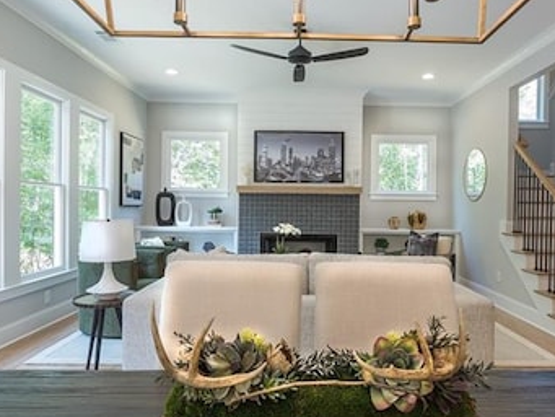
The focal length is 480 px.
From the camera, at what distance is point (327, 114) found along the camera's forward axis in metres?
6.76

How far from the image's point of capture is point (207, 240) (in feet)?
24.2

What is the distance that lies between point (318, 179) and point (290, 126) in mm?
852

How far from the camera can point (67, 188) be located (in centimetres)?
504

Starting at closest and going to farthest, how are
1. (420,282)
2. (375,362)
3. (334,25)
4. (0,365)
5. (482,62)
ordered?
(375,362), (420,282), (0,365), (334,25), (482,62)

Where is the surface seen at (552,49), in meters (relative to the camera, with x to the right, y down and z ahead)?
(2.55, -1.47, 4.34)

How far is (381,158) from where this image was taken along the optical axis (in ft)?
24.0

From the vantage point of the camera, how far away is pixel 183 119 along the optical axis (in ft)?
24.7

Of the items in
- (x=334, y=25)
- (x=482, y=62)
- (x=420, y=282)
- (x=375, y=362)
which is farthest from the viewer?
(x=482, y=62)

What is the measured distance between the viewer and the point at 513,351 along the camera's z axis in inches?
150

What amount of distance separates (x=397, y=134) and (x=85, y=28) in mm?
4553

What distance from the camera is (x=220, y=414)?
0.92m

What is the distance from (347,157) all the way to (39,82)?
12.7 feet

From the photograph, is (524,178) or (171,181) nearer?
(524,178)

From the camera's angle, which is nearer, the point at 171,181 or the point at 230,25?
the point at 230,25

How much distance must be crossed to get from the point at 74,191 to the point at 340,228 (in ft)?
11.0

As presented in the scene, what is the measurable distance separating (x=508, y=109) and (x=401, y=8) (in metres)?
2.23

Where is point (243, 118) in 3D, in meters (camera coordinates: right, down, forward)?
(-0.47, -1.28, 6.87)

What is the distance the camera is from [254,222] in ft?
22.1

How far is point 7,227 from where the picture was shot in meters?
4.02

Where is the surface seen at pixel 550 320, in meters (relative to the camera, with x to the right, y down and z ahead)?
(2.59, 1.05, 4.42)

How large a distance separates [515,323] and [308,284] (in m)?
2.98

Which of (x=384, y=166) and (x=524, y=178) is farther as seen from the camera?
(x=384, y=166)
